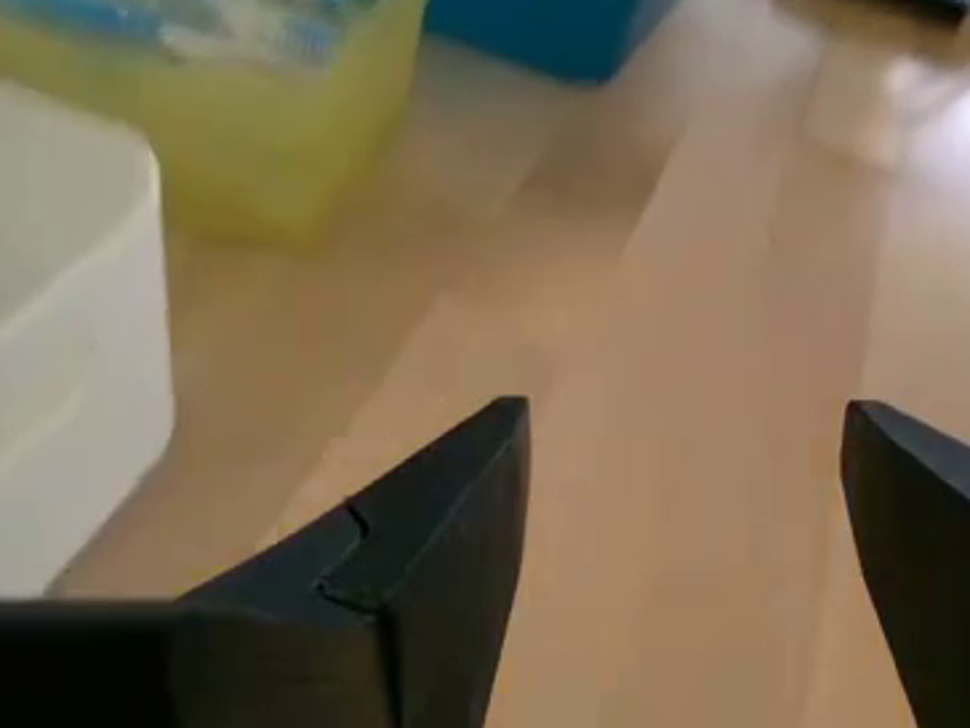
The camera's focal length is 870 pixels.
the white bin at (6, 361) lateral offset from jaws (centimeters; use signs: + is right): -11.7
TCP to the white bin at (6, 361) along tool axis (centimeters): 4.2
